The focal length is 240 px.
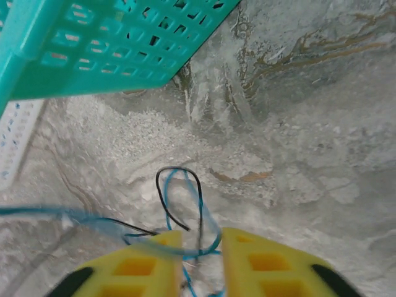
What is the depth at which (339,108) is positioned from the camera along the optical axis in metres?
0.112

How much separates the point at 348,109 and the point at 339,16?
0.146 feet

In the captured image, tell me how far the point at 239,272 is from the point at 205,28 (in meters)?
0.128

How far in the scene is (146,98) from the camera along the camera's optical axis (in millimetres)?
187

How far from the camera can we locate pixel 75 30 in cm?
8.3

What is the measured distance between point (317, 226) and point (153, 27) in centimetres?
12.2

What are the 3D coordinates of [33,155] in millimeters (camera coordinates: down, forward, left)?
(9, 301, 208)

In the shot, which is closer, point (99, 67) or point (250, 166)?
point (99, 67)

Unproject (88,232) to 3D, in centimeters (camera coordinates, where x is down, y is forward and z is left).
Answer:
(8.0, 22.8, 10.5)

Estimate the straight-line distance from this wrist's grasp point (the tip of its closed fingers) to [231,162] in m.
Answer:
0.061

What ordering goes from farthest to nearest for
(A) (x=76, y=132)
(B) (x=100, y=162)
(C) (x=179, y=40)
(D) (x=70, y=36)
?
(A) (x=76, y=132), (B) (x=100, y=162), (C) (x=179, y=40), (D) (x=70, y=36)

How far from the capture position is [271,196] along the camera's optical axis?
0.427 ft

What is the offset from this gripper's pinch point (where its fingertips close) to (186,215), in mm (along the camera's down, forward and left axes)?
(9, 69, 9)

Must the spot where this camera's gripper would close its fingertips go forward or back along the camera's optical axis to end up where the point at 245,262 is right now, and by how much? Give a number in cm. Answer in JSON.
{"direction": "back", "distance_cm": 2.6}

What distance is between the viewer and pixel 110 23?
0.091 m

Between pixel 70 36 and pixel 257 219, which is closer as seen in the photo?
pixel 70 36

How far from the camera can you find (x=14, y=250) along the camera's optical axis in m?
0.330

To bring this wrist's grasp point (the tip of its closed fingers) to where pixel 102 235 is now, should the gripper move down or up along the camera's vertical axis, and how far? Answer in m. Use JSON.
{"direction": "down", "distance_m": 0.042}

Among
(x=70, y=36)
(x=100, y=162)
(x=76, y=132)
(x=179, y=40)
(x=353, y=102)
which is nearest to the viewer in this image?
(x=70, y=36)

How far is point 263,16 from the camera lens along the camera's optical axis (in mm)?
134

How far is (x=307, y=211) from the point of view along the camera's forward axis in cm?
12.0

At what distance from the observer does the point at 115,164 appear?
8.15 inches

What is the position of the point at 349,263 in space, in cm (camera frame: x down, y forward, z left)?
(5.2, 10.9, -6.9)

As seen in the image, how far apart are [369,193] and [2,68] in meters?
0.144

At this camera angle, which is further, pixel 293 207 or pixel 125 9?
pixel 293 207

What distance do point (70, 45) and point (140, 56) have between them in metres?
0.040

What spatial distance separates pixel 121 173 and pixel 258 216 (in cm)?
12.0
